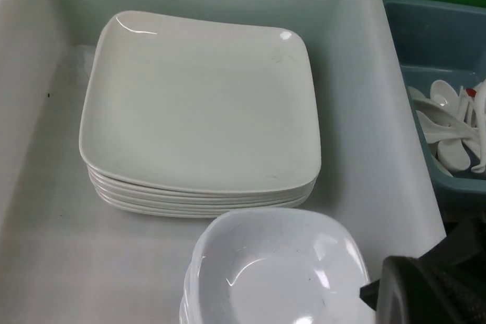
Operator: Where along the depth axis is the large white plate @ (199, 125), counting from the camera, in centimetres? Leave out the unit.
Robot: 48.3
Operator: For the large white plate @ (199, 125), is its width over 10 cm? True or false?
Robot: True
